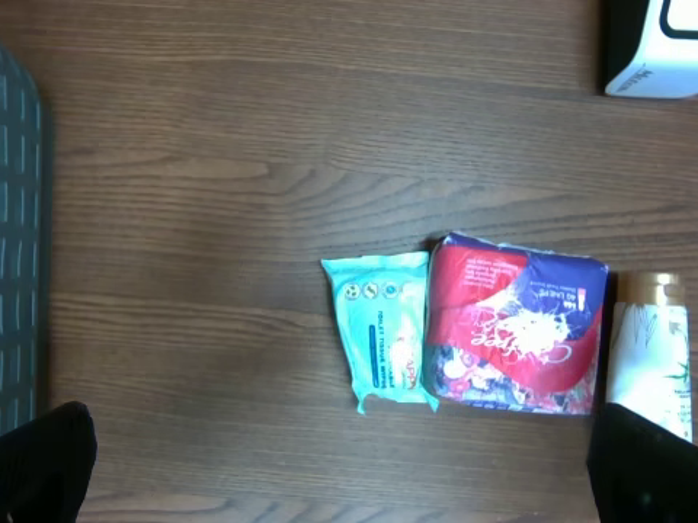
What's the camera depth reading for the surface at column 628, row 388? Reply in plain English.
Its depth is about 380 mm.
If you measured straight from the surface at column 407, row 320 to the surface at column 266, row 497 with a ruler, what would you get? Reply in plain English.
It's about 194 mm.
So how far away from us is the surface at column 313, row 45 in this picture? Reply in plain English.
Around 406 mm.
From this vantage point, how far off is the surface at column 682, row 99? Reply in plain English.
Close to 427 mm.
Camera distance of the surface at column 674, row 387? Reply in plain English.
Around 370 mm.
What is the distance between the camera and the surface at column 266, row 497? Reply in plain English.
It's 395 mm away.
